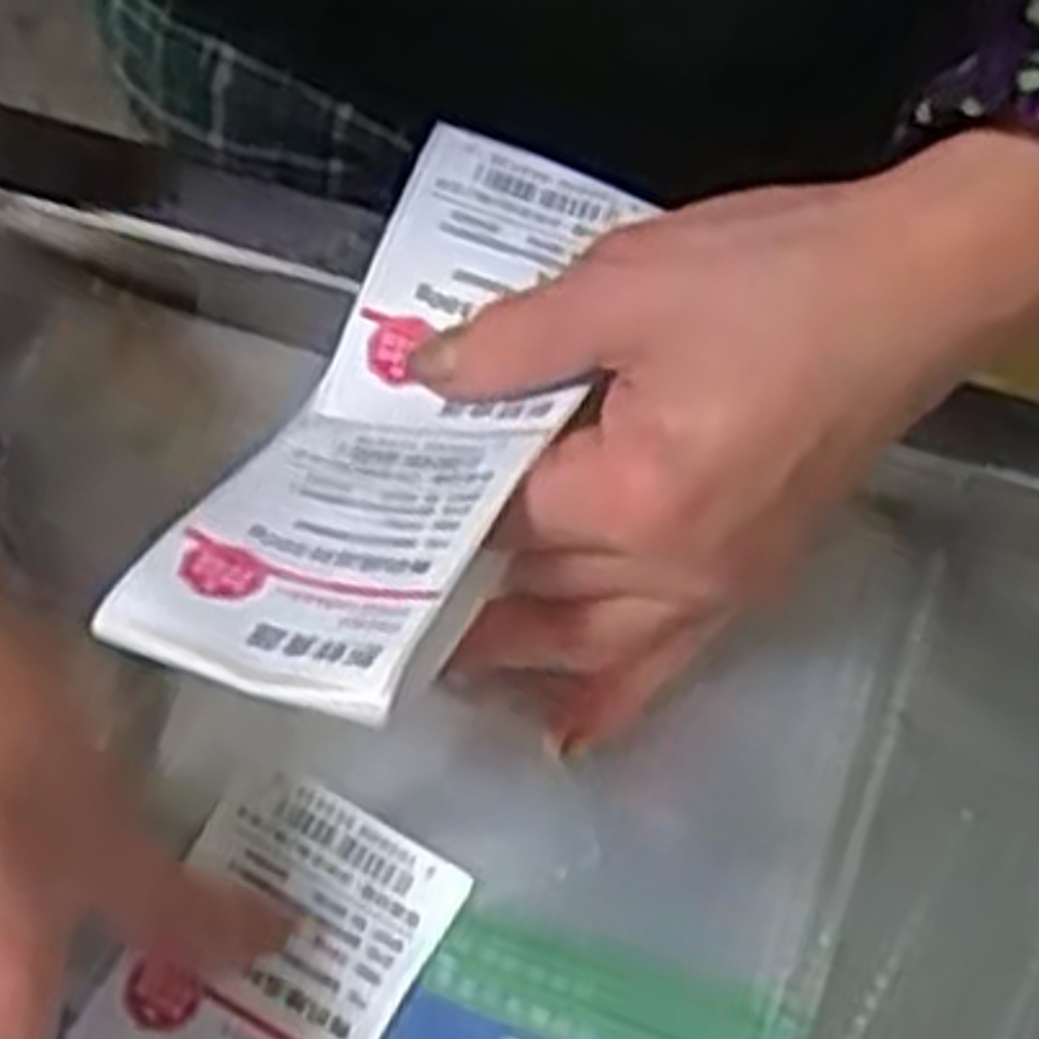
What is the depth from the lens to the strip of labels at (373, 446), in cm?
39.5
